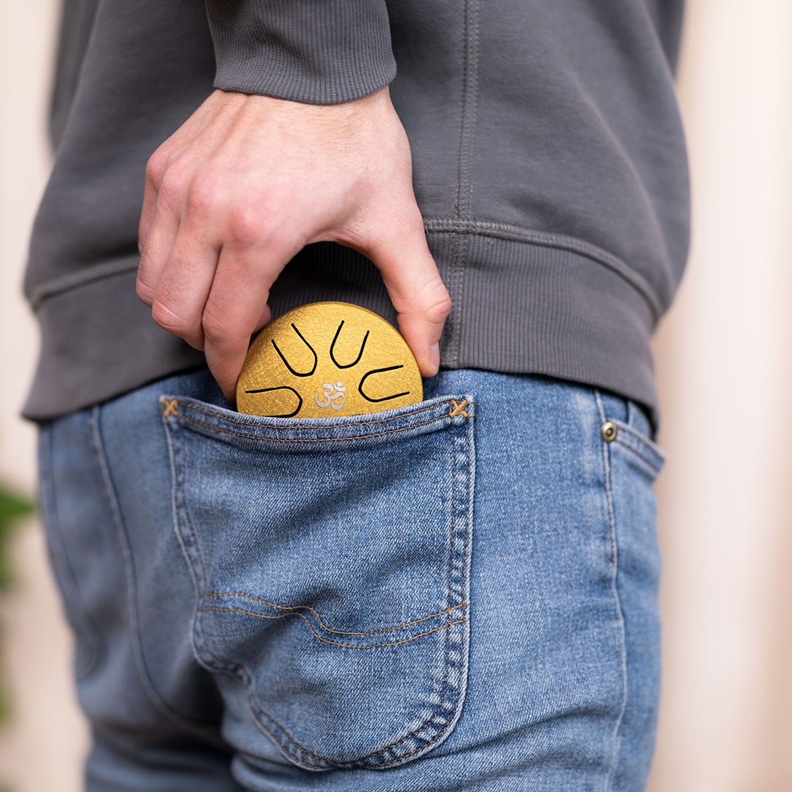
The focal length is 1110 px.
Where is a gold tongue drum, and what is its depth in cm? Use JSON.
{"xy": [327, 365], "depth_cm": 51.3}
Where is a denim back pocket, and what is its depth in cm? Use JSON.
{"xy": [332, 571], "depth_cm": 51.2}
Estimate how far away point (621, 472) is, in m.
0.531
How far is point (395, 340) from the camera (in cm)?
51.4
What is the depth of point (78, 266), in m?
0.609
